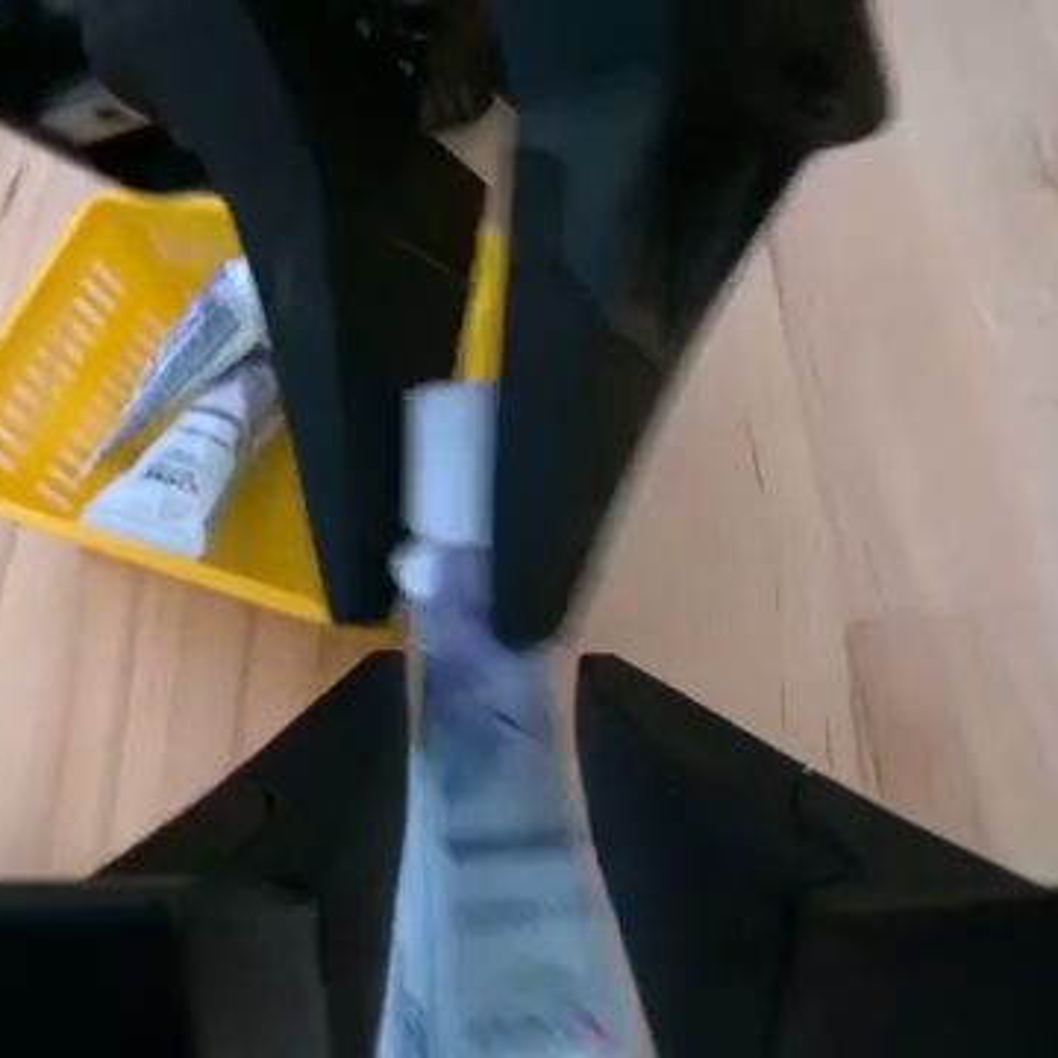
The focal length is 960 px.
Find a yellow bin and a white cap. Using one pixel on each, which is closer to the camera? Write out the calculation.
Yellow bin: pixel (145, 248), depth ≈ 31.0 cm
White cap: pixel (451, 407), depth ≈ 11.2 cm
Compare the depths: 11.2 < 31.0
Closer: white cap
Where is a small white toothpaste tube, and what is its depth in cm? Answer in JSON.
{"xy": [157, 504], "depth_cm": 25.6}
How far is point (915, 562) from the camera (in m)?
0.231
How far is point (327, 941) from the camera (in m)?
0.063
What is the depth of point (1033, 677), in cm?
21.2
